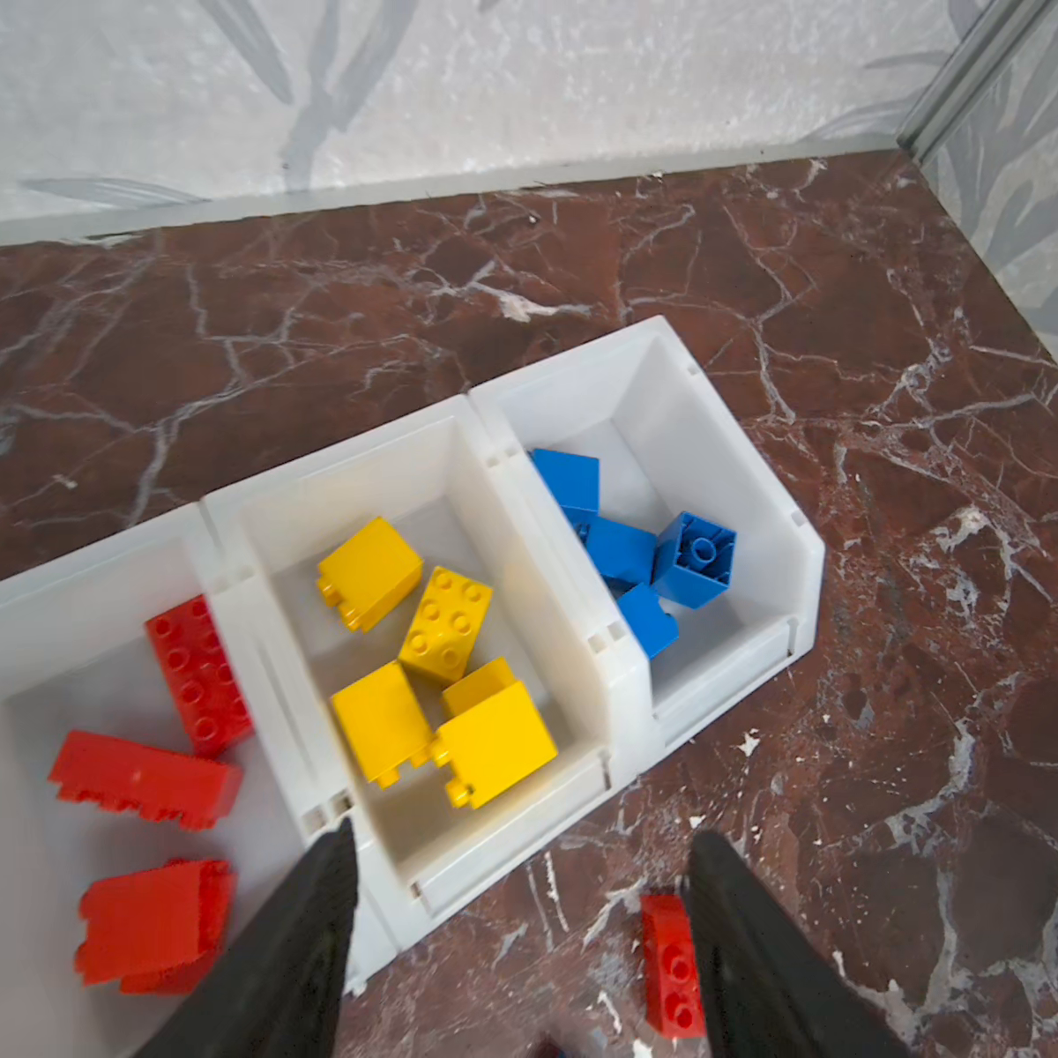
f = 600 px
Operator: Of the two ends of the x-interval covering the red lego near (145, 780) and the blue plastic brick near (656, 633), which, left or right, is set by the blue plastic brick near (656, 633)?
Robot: right
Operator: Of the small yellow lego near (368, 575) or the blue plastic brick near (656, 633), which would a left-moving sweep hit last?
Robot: the small yellow lego
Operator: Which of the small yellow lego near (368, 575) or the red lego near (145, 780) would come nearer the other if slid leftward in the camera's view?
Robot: the small yellow lego
